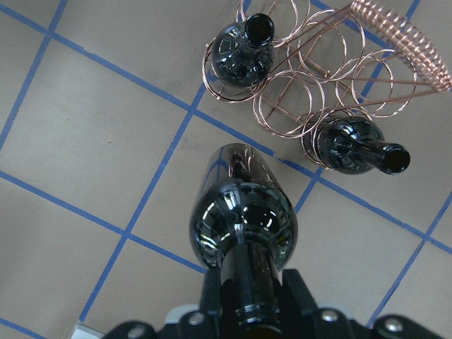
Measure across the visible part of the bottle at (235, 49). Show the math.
True span ≈ 6.6 cm
Edge pixels: (212, 48), (272, 52)
Span in pixels = √((272 − 212)² + (52 − 48)²) = 60 px
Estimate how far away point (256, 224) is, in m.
0.19
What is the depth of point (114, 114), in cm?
52.7
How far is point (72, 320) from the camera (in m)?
0.58
